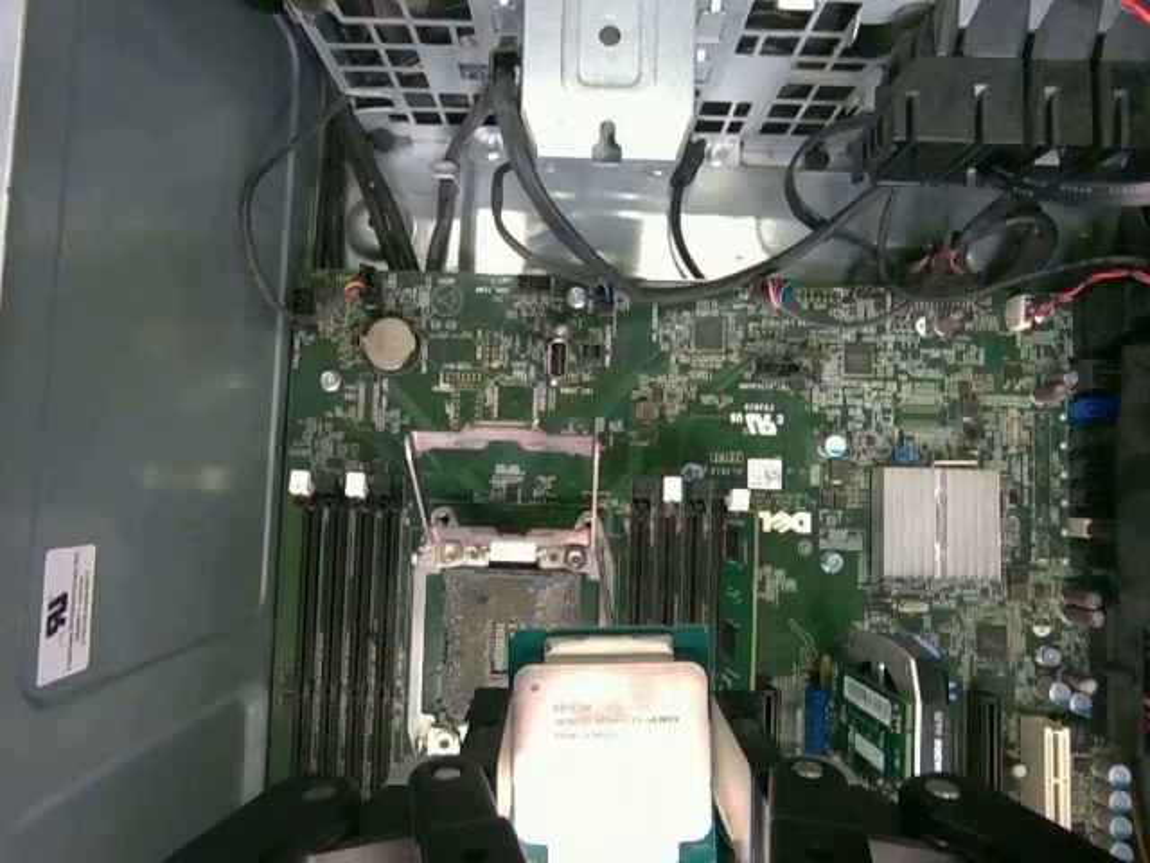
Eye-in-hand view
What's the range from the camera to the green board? about 0.275 m
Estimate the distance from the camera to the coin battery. about 0.272 m
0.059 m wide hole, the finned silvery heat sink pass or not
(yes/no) yes
